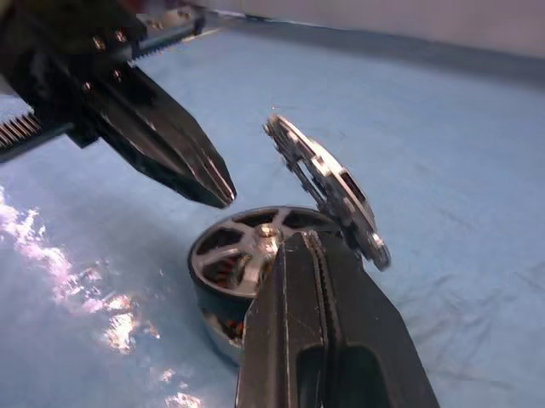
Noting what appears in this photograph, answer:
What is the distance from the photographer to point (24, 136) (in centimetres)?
13.9

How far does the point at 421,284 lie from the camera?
20.5 cm

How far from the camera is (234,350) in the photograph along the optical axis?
15.9cm

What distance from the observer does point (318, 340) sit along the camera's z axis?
60 millimetres

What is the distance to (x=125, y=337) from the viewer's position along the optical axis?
189 mm

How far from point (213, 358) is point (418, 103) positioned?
1.149 feet

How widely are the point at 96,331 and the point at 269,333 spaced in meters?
0.172

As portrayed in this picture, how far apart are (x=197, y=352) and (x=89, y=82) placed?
0.463 ft

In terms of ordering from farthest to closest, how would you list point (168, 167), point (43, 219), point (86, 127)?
1. point (43, 219)
2. point (86, 127)
3. point (168, 167)

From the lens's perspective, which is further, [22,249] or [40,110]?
[22,249]

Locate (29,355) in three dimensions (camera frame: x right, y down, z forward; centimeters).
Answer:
(-13.3, 8.5, 18.4)

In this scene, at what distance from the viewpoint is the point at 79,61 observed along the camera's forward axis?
0.125 m

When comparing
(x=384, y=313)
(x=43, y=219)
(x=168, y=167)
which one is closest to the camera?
(x=384, y=313)

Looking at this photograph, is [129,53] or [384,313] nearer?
[384,313]

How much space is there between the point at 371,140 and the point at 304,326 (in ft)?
0.980

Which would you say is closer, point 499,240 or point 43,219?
point 499,240

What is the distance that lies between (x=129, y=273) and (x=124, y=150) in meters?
0.119

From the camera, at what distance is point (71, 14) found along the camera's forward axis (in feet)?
0.417

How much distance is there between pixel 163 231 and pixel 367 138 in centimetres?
21.4

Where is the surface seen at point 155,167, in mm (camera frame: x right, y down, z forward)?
(-44, -14, 130)

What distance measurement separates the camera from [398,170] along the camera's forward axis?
29.4 centimetres

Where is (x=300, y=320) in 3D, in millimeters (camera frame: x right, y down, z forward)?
(6, 22, 64)

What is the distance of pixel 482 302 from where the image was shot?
19.4cm
